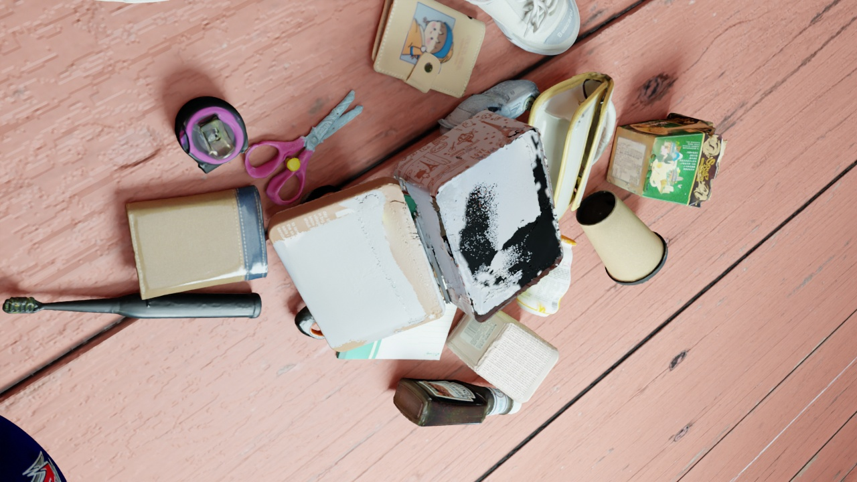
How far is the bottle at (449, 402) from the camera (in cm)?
81.2
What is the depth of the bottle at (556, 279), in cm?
81.6
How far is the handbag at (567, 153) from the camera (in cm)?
73.3
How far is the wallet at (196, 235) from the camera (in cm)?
55.8
